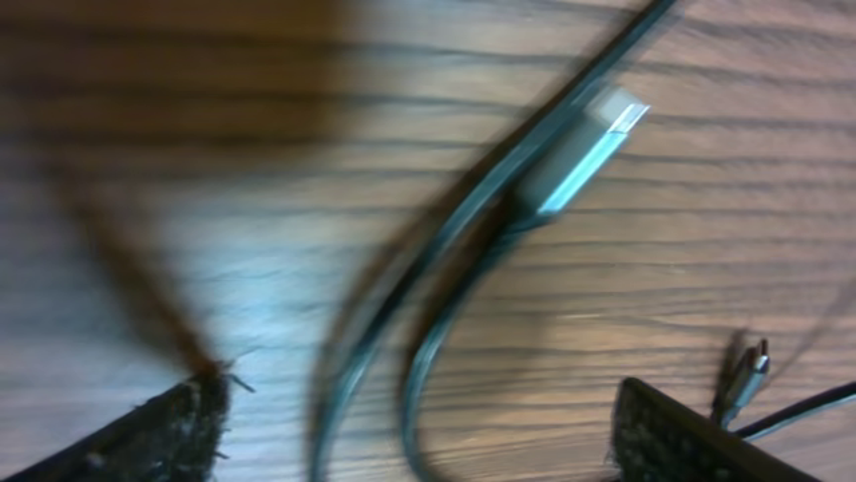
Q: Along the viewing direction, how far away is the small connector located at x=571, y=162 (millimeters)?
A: 88 millimeters
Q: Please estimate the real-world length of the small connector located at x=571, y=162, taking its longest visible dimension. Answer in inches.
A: 1.3 inches
